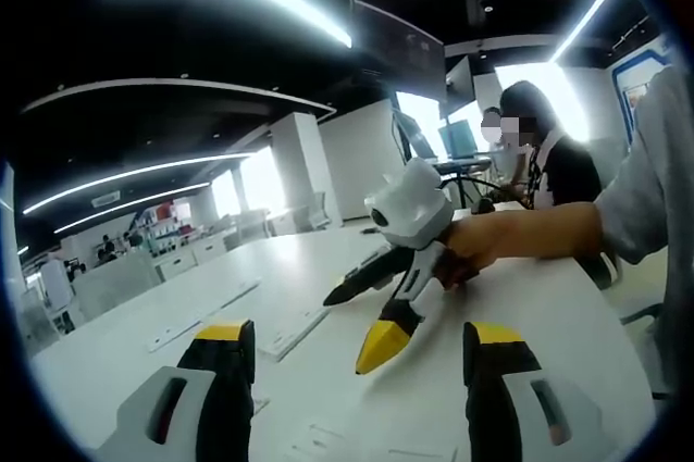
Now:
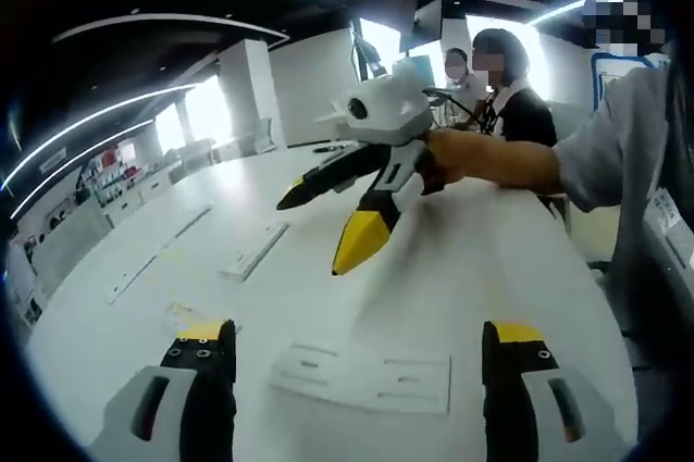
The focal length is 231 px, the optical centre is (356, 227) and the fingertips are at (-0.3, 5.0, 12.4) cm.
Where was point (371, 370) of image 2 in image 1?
[373, 456]
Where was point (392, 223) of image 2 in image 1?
[411, 328]
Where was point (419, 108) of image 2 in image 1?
[433, 209]
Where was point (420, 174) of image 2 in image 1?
[437, 278]
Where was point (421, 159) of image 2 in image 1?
[439, 261]
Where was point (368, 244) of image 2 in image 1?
[386, 349]
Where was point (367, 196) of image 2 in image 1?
[388, 305]
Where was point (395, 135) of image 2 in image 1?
[414, 240]
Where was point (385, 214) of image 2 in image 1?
[403, 322]
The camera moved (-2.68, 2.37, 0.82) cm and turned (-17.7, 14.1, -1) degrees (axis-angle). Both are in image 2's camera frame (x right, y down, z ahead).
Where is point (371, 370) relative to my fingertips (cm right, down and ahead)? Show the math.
Match in image 1: (373, 456)
Lens distortion: too large to triangulate
Depth ≈ 12.1 cm
Right of the camera ≈ 0.9 cm
Down from the camera ≈ 8.8 cm
From the fingertips = (right, down, depth) - fingertips = (0.9, 8.8, 12.1) - (-0.3, 5.0, 12.4) = (1.2, 3.8, -0.3) cm
Between the fingers? no
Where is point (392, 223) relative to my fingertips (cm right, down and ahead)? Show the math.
Match in image 1: (411, 328)
Lens distortion: too large to triangulate
Depth ≈ 17.5 cm
Right of the camera = (x - centre x) * depth / focal length = (392 - 356) * 17.5 / 231 = 2.7 cm
Down from the camera = (y - centre y) * depth / focal length = (223 - 227) * 17.5 / 231 = -0.3 cm
From the fingertips = (right, down, depth) - fingertips = (2.7, -0.3, 17.5) - (-0.3, 5.0, 12.4) = (3.0, -5.3, 5.1) cm
Between the fingers? no
